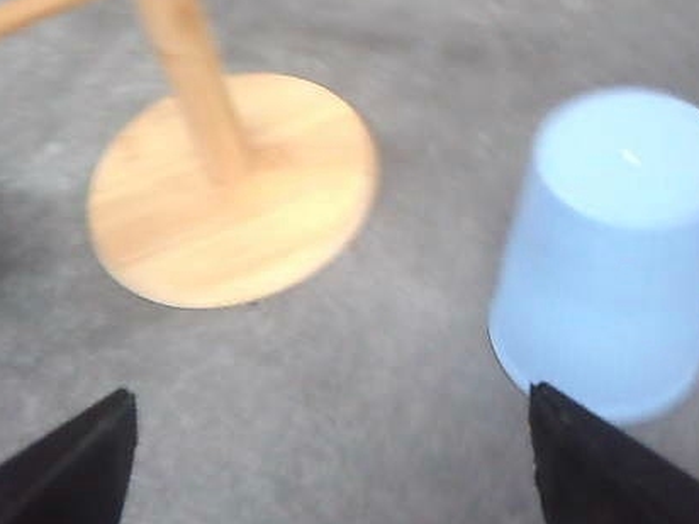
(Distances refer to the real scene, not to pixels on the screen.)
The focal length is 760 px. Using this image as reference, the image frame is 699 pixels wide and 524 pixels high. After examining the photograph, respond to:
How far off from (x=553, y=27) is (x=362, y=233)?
0.566 feet

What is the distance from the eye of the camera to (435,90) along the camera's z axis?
0.42 metres

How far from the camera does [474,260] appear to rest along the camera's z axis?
35.1cm

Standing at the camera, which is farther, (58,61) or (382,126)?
(58,61)

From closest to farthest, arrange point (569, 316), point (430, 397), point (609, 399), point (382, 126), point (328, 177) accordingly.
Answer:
point (569, 316), point (609, 399), point (430, 397), point (328, 177), point (382, 126)

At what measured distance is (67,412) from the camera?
1.100ft

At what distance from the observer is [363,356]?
0.33m

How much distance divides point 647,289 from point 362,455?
0.13 metres

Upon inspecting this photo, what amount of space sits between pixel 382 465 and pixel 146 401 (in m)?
0.11

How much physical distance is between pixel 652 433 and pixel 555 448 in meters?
0.21

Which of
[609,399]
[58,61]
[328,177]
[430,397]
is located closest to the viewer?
[609,399]

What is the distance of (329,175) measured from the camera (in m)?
0.38

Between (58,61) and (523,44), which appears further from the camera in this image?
(58,61)

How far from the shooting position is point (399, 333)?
0.34m

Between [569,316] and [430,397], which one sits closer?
[569,316]

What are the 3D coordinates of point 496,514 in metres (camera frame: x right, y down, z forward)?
(0.053, 0.092, 0.287)

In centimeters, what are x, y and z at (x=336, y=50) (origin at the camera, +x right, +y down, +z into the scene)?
(-0.7, -12.5, 44.8)

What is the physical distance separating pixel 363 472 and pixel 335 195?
0.432 ft

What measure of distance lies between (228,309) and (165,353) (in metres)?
0.03

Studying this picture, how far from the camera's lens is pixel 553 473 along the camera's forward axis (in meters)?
0.11

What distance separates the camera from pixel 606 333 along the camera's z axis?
0.860 ft

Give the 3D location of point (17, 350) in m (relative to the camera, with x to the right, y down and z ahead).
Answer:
(-0.154, 0.041, 0.357)

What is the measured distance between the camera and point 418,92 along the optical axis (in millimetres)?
418
